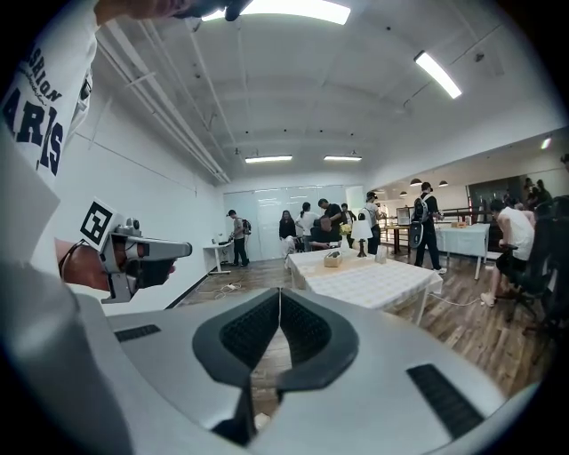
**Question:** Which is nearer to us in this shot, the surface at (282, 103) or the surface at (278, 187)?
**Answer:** the surface at (282, 103)

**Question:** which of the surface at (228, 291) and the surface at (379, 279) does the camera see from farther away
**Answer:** the surface at (228, 291)

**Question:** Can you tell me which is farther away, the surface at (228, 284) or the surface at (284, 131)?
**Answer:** the surface at (284, 131)

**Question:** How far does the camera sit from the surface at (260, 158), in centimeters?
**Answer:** approx. 319 centimetres

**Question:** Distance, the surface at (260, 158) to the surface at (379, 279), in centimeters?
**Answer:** approx. 341 centimetres

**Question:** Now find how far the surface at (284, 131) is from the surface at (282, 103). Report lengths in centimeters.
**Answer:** approx. 104 centimetres

